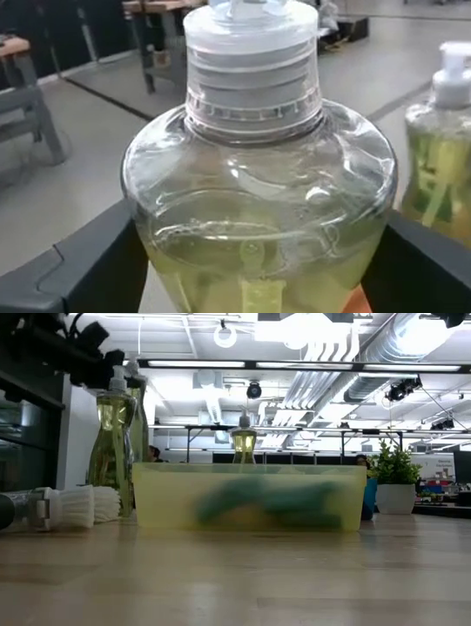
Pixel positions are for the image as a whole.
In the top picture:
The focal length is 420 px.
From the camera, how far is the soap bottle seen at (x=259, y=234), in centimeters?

7.8

